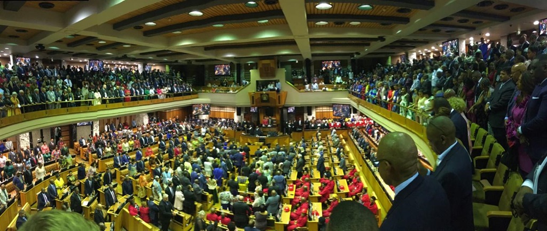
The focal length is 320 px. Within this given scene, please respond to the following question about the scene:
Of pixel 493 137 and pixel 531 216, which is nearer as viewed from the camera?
pixel 531 216

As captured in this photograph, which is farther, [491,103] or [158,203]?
[158,203]

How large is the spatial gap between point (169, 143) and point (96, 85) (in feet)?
18.0

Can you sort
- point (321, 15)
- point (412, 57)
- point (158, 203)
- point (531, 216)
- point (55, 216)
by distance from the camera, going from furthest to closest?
1. point (412, 57)
2. point (321, 15)
3. point (158, 203)
4. point (531, 216)
5. point (55, 216)

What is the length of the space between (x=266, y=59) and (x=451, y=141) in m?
23.9

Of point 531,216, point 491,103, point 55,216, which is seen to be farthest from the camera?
point 491,103

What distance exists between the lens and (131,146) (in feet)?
58.6

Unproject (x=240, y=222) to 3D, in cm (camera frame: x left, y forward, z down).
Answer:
(92, 888, 296)

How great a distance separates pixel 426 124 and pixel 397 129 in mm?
3348

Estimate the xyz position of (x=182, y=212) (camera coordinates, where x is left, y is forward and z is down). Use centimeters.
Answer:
(283, 1006, 304)

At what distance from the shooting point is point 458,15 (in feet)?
38.9

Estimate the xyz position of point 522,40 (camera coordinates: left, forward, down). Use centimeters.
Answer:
(-687, 888, -208)

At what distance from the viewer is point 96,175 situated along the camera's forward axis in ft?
41.4

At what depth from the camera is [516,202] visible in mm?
2383

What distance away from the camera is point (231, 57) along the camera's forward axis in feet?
78.8

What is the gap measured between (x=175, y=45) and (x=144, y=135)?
22.9 feet

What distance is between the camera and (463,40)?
1800 cm

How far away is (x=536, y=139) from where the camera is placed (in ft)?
11.6

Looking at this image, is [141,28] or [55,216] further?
[141,28]

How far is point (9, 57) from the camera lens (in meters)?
20.4

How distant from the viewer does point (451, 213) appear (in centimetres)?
249

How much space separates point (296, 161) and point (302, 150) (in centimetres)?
169

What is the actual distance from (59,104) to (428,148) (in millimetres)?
15828
